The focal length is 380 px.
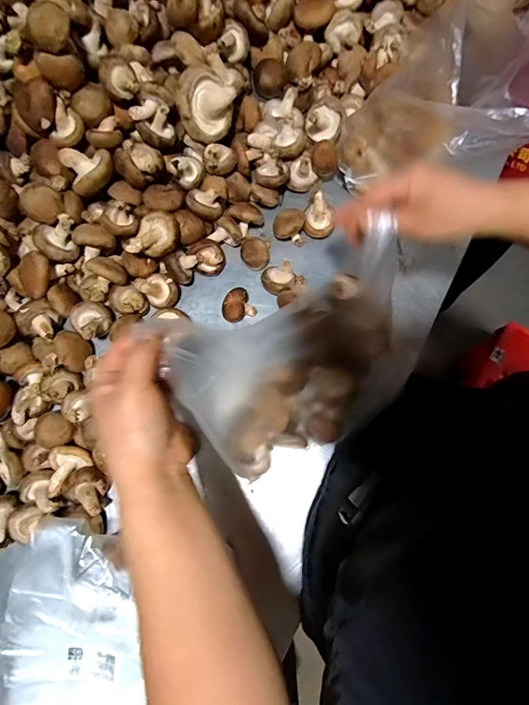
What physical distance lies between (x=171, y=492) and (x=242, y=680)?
11.4cm

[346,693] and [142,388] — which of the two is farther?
[142,388]

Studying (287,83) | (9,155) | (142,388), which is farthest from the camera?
(287,83)

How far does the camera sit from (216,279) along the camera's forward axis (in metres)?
0.513

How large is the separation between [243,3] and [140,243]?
13.81 inches

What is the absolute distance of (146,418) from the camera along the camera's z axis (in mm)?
248

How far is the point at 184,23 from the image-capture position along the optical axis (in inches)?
18.95

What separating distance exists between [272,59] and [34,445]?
0.601m

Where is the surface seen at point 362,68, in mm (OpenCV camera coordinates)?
(134, -387, 516)

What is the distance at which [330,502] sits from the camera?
376mm

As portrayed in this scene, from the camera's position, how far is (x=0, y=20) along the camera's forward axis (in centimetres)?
39.2

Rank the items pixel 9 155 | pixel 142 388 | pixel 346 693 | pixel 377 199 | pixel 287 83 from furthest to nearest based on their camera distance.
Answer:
1. pixel 287 83
2. pixel 9 155
3. pixel 377 199
4. pixel 142 388
5. pixel 346 693

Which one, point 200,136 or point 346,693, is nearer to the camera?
point 346,693

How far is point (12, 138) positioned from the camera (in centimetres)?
45.9

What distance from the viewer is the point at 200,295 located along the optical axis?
0.509 meters

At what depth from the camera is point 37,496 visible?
42.9 cm

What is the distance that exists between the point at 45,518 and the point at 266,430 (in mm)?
255

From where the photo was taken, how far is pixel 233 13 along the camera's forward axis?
1.666ft

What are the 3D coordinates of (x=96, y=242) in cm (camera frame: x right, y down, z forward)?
(-20.0, -13.1, 44.9)

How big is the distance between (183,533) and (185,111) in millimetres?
454

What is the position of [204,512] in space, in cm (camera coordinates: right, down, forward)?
(-4.1, 11.0, 26.0)

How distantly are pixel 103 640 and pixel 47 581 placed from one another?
85 mm

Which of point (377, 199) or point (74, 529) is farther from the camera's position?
point (74, 529)
